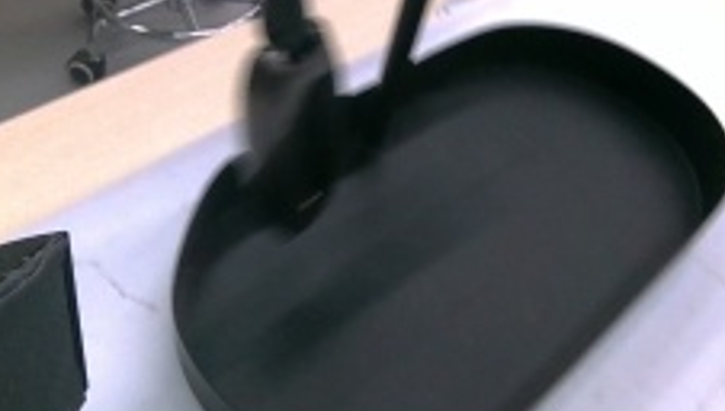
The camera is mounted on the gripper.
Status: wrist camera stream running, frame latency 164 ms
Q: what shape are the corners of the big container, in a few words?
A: Rounded, no sharp corners
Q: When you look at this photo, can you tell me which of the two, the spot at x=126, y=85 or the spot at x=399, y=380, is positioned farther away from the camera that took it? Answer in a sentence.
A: It would be the spot at x=126, y=85.
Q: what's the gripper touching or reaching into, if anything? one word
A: Tray
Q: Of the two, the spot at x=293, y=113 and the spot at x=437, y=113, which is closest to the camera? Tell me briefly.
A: Looks like the spot at x=293, y=113.
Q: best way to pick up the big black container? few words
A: Grip its raised rim, keep level
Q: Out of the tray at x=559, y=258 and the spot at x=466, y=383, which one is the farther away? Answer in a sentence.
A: The tray at x=559, y=258 is farther.
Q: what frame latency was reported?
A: The reported frame latency is 164 ms.
